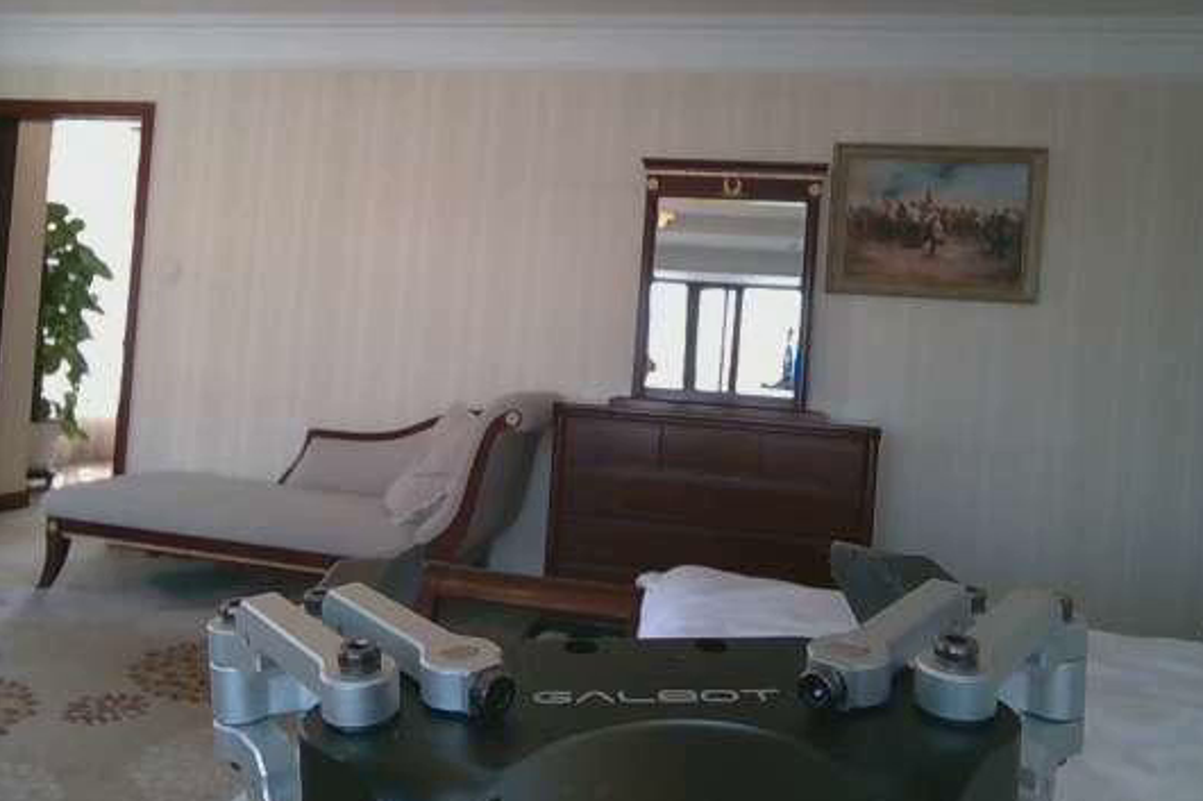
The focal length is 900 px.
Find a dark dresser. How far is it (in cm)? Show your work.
Position in the image: (659, 482)
Edges: (553, 485), (872, 506)
Size in the image = √((872 − 553)² + (506 − 485)²) = 320 px
Actual size ≈ 113.7 cm
Distance = focal length × actual size ÷ size in the image = 900 × 113.7 ÷ 320 = 319.8 cm
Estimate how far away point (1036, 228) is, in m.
3.480
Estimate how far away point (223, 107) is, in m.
4.146
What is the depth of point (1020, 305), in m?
3.490
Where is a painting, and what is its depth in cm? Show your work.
Position in the image: (927, 218)
Edges: (831, 216), (1040, 225)
Size in the image = √((1040 − 831)² + (225 − 216)²) = 209 px
Actual size ≈ 79.6 cm
Distance = focal length × actual size ÷ size in the image = 900 × 79.6 ÷ 209 = 342.8 cm
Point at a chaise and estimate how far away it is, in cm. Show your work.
Position in the image: (436, 482)
Edges: (46, 554), (527, 472)
Size in the image = √((527 − 46)² + (554 − 472)²) = 488 px
Actual size ≈ 187.9 cm
Distance = focal length × actual size ÷ size in the image = 900 × 187.9 ÷ 488 = 346.5 cm
